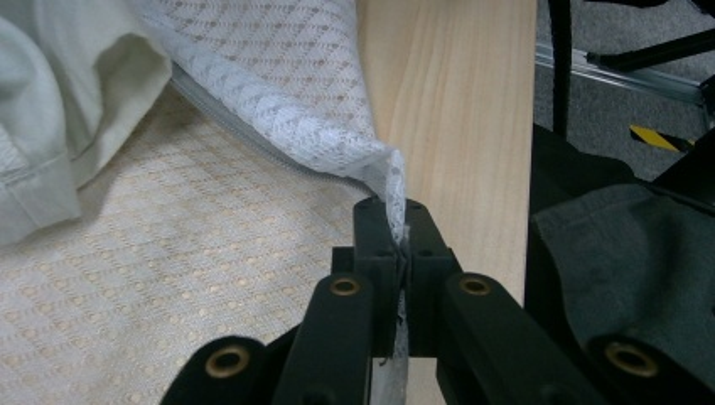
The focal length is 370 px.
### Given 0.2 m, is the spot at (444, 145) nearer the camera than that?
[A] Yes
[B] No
[A] Yes

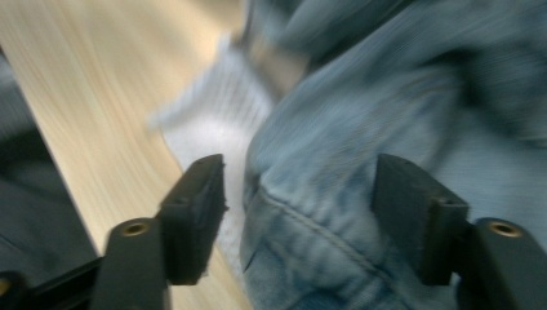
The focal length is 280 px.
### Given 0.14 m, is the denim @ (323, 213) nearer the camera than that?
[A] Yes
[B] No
[A] Yes

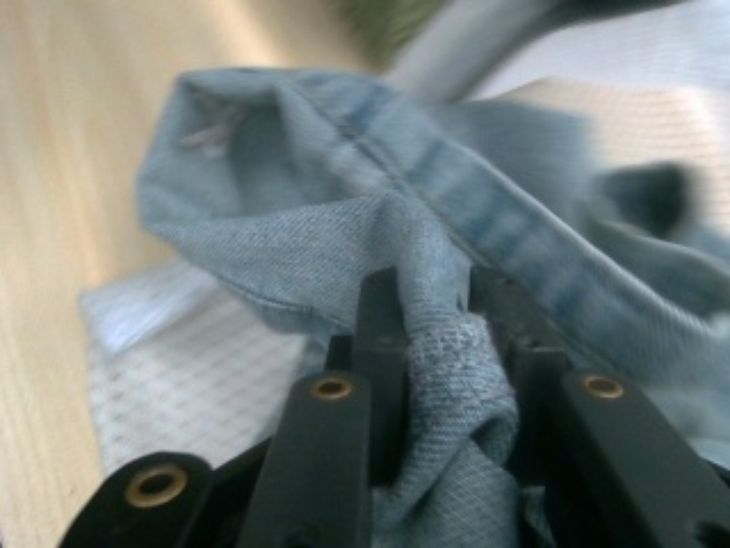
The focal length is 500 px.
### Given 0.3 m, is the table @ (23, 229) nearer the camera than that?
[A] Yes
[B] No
[A] Yes

